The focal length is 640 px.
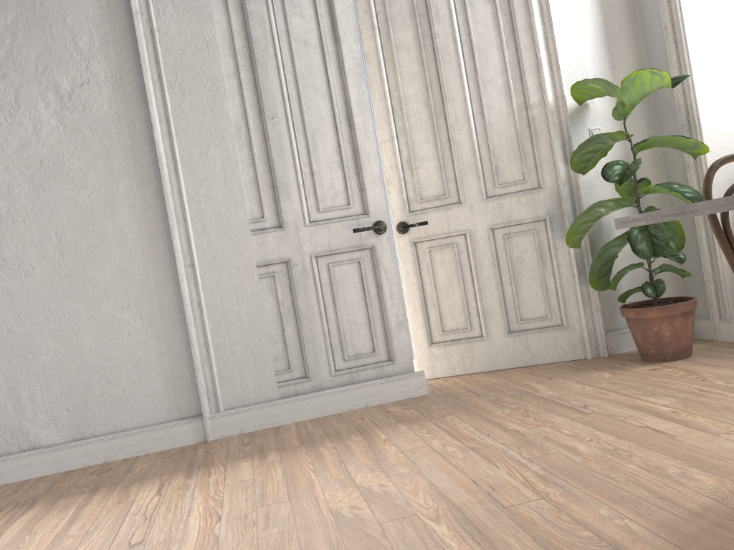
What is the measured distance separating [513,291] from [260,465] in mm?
1958

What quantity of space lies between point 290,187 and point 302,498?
1.85m

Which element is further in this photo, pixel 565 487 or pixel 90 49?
pixel 90 49

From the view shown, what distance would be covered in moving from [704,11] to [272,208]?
271cm

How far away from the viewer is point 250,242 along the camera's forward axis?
3.48 metres

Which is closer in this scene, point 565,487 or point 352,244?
point 565,487

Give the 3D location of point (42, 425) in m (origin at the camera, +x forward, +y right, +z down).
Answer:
(3.27, -1.67, 0.74)

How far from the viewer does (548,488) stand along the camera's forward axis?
1.96 m

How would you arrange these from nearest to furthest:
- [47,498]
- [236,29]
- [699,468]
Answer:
[699,468] → [47,498] → [236,29]

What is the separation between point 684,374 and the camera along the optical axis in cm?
308

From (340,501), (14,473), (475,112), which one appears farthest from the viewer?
(475,112)

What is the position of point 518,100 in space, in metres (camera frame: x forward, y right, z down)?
(3.89, 0.93, -1.10)

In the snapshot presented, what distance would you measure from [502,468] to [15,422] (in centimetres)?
249

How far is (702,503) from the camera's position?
1.68 meters

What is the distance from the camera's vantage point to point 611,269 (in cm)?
370

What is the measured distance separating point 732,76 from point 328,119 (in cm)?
234

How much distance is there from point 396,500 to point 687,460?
0.92m

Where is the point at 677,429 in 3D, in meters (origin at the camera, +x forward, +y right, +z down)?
(2.30, 1.12, 0.54)

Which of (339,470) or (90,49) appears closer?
(339,470)

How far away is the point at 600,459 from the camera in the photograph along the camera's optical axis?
2125 mm

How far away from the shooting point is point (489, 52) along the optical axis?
391cm

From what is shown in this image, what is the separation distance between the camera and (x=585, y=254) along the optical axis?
383 cm

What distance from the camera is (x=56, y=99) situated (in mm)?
3307
